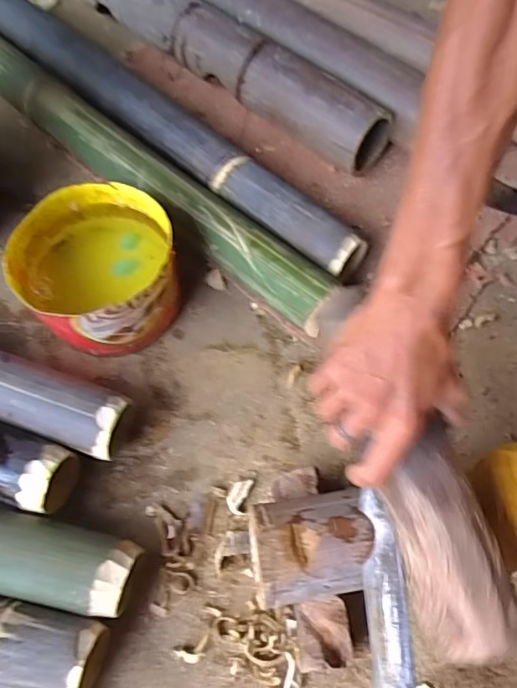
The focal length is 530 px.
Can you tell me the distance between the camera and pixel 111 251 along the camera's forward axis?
59.4 centimetres

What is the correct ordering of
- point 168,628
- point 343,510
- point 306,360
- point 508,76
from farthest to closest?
point 306,360, point 168,628, point 343,510, point 508,76

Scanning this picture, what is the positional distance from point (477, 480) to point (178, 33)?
0.65 meters

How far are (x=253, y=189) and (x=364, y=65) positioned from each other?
0.22 metres

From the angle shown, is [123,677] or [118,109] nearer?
[123,677]

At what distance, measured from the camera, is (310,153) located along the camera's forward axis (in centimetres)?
67.8

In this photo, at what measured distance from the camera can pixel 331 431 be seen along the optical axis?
374 millimetres

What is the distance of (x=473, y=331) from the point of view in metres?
0.58

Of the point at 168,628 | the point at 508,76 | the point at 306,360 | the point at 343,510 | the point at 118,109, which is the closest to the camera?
the point at 508,76

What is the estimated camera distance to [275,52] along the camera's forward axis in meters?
0.66

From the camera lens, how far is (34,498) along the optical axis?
46.2 cm

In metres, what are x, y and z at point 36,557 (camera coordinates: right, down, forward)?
(-0.176, 0.172, 0.429)

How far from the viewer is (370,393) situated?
335 millimetres

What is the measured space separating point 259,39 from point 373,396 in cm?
52.5

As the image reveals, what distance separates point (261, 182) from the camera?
59.6cm

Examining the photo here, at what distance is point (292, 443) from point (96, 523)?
20.0cm

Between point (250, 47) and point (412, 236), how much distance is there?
1.521 ft

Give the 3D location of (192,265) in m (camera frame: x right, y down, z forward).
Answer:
(-0.074, -0.090, 0.619)

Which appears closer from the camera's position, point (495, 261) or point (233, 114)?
point (495, 261)

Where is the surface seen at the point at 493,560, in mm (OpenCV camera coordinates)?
(155, 142, 332)

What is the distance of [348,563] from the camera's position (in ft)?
1.28

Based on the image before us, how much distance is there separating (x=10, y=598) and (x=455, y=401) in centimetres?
38.2
